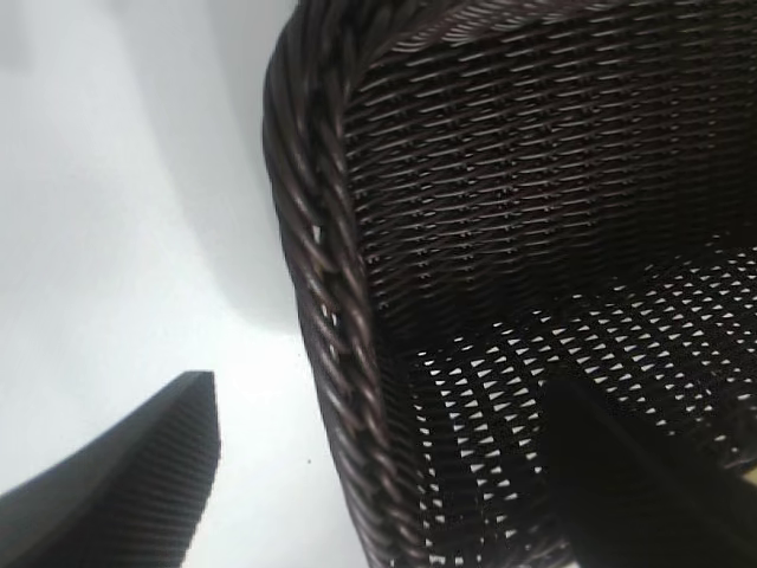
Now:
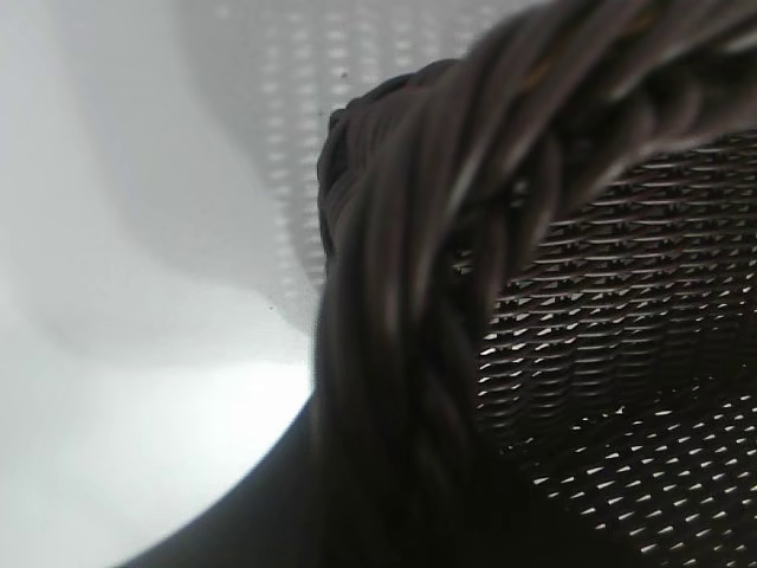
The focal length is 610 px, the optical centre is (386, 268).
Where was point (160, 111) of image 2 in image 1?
[274, 19]
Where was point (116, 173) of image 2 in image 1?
[221, 61]
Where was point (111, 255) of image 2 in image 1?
[192, 134]
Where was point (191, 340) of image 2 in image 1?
[232, 238]
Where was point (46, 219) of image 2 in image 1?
[149, 84]
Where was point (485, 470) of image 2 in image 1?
on the gripper
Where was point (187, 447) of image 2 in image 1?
[193, 349]
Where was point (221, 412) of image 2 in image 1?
[235, 320]
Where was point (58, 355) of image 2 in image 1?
[111, 218]
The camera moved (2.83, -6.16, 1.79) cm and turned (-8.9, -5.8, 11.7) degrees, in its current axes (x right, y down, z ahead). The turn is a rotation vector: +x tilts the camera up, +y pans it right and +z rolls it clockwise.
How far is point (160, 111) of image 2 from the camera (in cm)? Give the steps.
Match in image 1: (274, 19)
Lens distortion: small
With the camera's turn undone = (274, 19) rotated by (8.9, 5.8, -11.7) degrees = (270, -69)
Disparity in y = -69 - 111 = -180 px
Pixels from centre = -69 - 268 = -337 px
Depth = (focal length · move down - pixels from centre · move ahead) / disparity = (610 · (-6.16) - (-337) · 1.79) / (-180) = (-3757.6 - (-603.23)) / (-180) = -3154.37 / (-180) = 17.5 cm
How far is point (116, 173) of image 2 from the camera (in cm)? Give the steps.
Match in image 1: (221, 61)
Lens distortion: small
With the camera's turn undone = (221, 61) rotated by (8.9, 5.8, -11.7) degrees = (228, -10)
Disparity in y = -10 - 173 = -183 px
Pixels from centre = -10 - 268 = -278 px
Depth = (focal length · move down - pixels from centre · move ahead) / disparity = (610 · (-6.16) - (-278) · 1.79) / (-183) = (-3757.6 - (-497.62)) / (-183) = -3259.98 / (-183) = 17.8 cm
